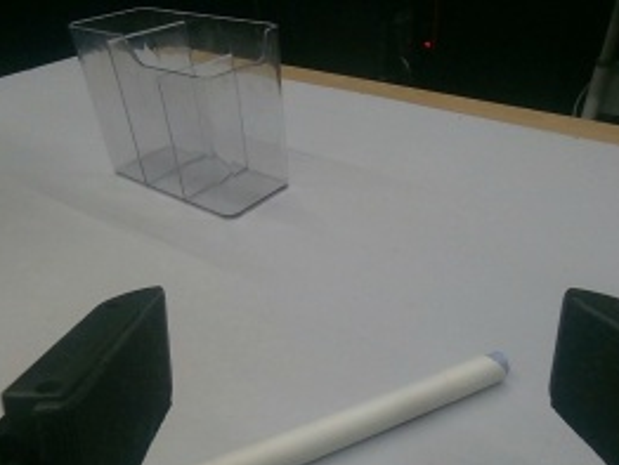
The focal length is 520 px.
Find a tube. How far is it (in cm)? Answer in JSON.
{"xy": [320, 437], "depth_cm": 17.8}
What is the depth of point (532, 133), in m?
0.41
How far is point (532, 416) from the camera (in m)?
0.19
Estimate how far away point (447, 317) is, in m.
0.24
